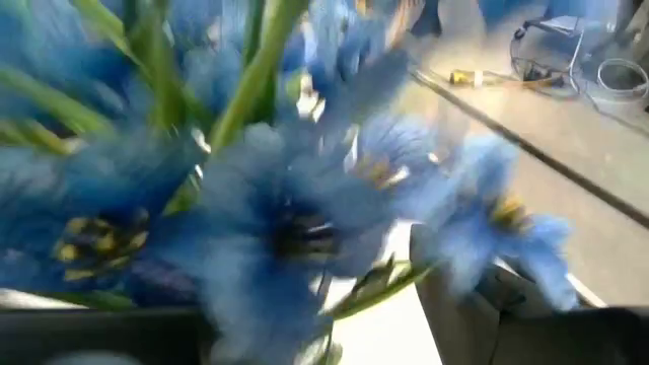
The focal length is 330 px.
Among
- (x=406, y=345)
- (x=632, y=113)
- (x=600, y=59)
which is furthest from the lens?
(x=600, y=59)

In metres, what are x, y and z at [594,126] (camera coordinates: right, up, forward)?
(1.564, 0.339, 1.900)

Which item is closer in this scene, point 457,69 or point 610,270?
point 610,270

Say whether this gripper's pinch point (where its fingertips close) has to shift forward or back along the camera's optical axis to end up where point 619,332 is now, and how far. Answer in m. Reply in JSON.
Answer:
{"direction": "back", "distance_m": 0.070}

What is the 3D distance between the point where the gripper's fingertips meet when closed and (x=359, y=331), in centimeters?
20.7

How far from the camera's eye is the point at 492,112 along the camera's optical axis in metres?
2.020

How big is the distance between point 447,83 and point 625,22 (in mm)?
1309

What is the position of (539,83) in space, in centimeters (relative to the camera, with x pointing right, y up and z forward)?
(146.0, 69.3, 223.7)

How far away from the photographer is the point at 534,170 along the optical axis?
1658mm

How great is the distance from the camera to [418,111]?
6.658 ft

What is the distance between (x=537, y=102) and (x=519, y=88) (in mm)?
178

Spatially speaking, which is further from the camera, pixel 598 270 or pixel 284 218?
pixel 598 270

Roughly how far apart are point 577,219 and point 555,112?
0.882 metres

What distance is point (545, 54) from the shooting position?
95.43 inches

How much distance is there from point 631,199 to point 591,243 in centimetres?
39.9

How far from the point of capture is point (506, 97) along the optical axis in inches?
83.62

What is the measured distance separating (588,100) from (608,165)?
65.0 cm

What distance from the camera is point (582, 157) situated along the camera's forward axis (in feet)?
5.626

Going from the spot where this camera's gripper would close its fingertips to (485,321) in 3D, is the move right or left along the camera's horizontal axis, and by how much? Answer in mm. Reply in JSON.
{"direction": "right", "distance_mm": 22}

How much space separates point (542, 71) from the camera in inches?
89.84

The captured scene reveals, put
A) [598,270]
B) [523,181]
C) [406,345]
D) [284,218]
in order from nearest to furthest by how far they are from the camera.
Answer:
[284,218], [406,345], [598,270], [523,181]

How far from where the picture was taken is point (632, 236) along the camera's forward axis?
1.373m

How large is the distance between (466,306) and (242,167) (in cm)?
6.1

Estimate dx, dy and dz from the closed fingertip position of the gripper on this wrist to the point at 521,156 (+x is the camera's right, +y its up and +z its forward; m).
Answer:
(1.020, 0.164, 1.624)

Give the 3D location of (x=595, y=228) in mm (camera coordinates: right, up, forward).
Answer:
(1159, -194, 1404)

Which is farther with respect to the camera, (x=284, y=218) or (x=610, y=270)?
(x=610, y=270)

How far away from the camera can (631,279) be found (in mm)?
1237
